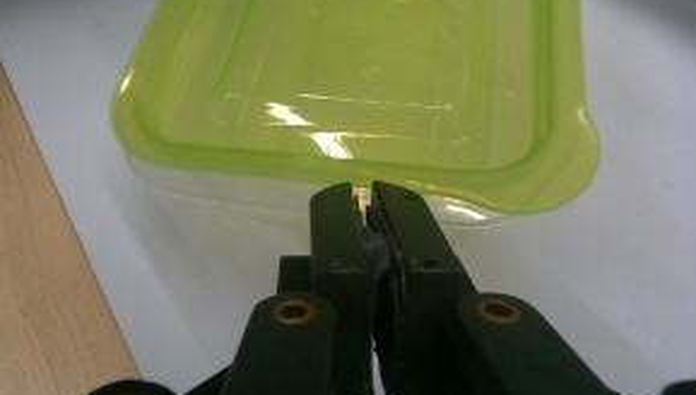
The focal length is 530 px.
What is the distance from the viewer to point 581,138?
0.552 feet

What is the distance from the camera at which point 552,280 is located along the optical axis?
152 mm

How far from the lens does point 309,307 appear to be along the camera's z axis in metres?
0.072

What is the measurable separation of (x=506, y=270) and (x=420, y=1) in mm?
118

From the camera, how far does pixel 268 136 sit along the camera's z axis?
189 millimetres

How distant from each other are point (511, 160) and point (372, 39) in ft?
0.240

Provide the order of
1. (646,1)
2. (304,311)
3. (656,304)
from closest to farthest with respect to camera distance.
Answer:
(304,311) < (656,304) < (646,1)

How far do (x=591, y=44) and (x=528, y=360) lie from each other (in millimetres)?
162

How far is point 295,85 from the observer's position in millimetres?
199

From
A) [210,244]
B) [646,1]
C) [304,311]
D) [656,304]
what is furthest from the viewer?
[646,1]

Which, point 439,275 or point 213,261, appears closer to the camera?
point 439,275

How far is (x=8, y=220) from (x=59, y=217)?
22 mm

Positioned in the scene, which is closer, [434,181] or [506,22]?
[434,181]

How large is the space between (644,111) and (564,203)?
4.6 centimetres

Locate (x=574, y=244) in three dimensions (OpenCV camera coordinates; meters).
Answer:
(0.066, 0.014, 0.157)

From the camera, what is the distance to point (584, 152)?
167mm

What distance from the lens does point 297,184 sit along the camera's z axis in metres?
0.179

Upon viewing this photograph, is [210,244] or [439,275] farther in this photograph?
[210,244]

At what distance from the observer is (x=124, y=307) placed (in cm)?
16.0

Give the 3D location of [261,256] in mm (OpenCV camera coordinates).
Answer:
(-28, 19, 165)

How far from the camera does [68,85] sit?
0.684 feet

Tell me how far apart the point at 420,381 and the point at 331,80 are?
0.463ft

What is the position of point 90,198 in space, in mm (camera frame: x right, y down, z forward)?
(-92, 0, 181)
